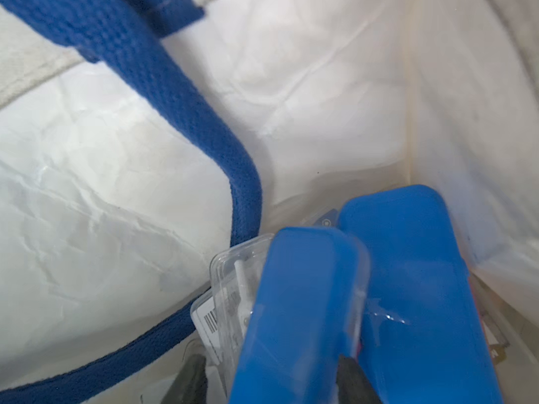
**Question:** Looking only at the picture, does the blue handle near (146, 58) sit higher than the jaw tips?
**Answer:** Yes.

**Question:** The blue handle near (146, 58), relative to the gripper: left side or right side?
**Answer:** Left.

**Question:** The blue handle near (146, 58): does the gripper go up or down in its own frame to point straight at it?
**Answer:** Up.

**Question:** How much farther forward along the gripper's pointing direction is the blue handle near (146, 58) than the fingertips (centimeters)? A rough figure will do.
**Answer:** 3 cm.

